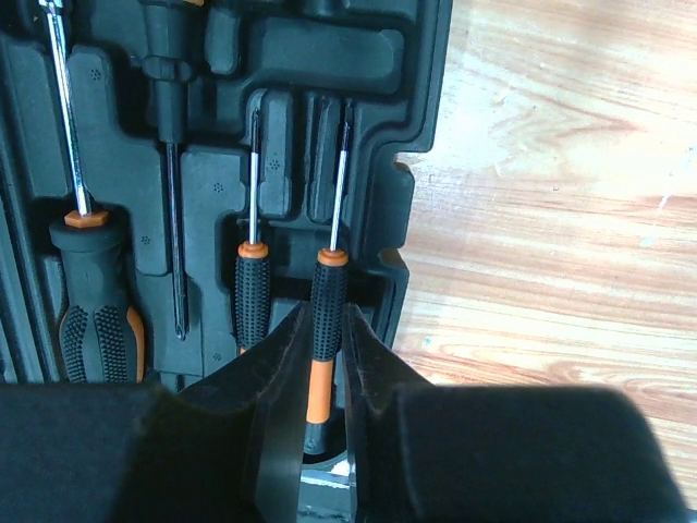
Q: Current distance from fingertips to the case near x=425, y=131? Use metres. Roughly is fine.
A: 0.07
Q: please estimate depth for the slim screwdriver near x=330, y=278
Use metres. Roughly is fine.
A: 0.15
